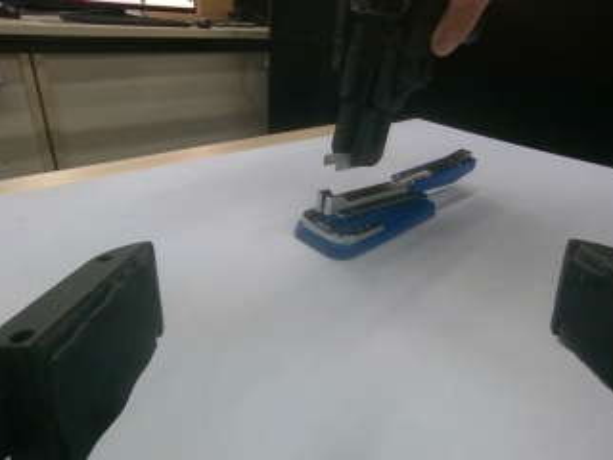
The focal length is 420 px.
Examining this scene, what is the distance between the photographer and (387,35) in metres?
0.260

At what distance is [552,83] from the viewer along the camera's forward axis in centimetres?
83.2

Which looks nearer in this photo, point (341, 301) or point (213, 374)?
point (213, 374)

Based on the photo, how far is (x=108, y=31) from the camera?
4.118 ft

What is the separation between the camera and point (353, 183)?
0.429m

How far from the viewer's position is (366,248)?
311 mm

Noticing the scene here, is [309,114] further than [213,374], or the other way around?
[309,114]

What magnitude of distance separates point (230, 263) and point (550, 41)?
86.1 cm

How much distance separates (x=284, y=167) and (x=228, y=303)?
9.09 inches

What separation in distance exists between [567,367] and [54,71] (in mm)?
1471

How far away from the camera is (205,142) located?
1645mm

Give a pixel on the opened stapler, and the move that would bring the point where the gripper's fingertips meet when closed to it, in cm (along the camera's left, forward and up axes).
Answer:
(380, 206), offset (-4.8, 21.8, 2.7)

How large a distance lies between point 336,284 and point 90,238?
0.588ft

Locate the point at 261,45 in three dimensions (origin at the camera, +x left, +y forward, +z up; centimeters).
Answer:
(17.1, 158.1, 70.4)

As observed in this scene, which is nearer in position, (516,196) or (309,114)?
(516,196)

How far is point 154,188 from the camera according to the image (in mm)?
381

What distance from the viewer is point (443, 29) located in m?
0.244

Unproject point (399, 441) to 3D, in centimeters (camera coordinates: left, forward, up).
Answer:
(-4.0, 17.6, -9.0)
